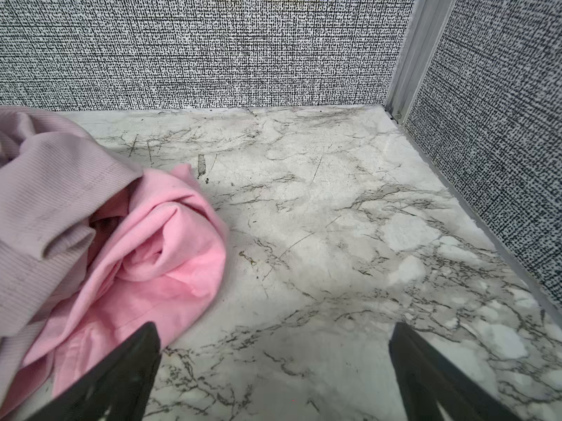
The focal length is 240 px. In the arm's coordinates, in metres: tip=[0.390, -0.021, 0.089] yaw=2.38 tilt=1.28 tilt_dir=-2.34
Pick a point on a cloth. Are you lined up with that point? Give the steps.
Cloth: pixel (34, 176)
Where the gripper would land, going straight down: (273, 385)
Offset right in the image ~ -0.138 m
Offset up in the image ~ 0.075 m
Image right, in the arm's axes = (cos(yaw), sin(yaw)) = (cos(2.38), sin(2.38)) = (-0.724, 0.690)
Image up, in the arm's axes = (-sin(yaw), cos(yaw)) = (-0.690, -0.724)
Move = offset right * image right + offset up * image up = -0.138 * (-0.724, 0.690) + 0.075 * (-0.690, -0.724) = (0.048, -0.150) m
Goal = tip + move = (0.390, -0.021) + (0.048, -0.150) = (0.438, -0.171) m
Distance to move = sqrt(0.048**2 + (-0.150)**2) = 0.157 m
Lined up (within 0.02 m)? 0.157 >= 0.02, so no
